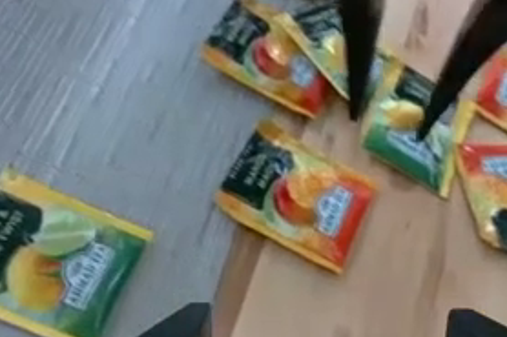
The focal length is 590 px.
[request] What's the actual width across the orange-yellow packet at pixel column 294, row 195 (millimeters)? Number only.
[reply] 75
[request] If I'm looking through this camera, how far away is the orange-yellow packet at pixel column 294, row 195 (millimeters)? Number only.
[reply] 318
[request] which is nearer, the yellow-orange tea packet at pixel column 254, row 53 or the yellow-green packet at pixel column 39, row 263
[reply] yellow-green packet
[request] how far the yellow-green packet at pixel column 39, row 263 from the orange-yellow packet at pixel column 294, row 195
Give it in millimeters. Number only.
[reply] 131
